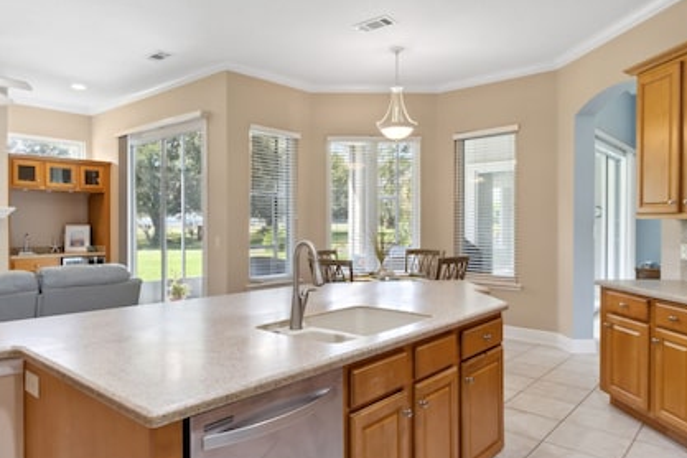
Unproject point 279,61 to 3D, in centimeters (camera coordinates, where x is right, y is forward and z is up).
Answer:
(-70, 515, 180)

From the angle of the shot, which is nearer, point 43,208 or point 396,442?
point 396,442

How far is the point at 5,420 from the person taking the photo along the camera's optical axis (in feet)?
5.40

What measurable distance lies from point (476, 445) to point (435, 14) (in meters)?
3.28

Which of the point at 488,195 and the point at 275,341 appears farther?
the point at 488,195

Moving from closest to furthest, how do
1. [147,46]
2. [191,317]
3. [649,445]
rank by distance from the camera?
[191,317], [649,445], [147,46]

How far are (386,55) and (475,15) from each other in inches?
44.2

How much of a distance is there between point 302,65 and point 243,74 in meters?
0.67

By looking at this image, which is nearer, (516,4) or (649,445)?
(649,445)

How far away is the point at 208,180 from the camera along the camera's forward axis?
5.34 m

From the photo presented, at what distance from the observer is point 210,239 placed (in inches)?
210

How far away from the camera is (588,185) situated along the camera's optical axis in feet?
16.6

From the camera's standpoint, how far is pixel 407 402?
192 cm

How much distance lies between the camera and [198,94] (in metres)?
5.52

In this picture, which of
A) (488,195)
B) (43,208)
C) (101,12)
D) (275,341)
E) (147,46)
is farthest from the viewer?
(43,208)

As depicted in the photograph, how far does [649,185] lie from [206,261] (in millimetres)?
4202

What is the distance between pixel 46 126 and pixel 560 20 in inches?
268

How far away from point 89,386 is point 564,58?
17.4 ft

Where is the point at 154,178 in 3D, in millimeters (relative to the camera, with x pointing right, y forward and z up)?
(-2553, 6316, 675)

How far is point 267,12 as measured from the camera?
156 inches

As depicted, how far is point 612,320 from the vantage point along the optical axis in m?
3.54

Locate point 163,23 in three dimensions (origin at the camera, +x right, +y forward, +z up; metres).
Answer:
(-1.60, 4.17, 1.82)

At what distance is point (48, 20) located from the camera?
404 centimetres
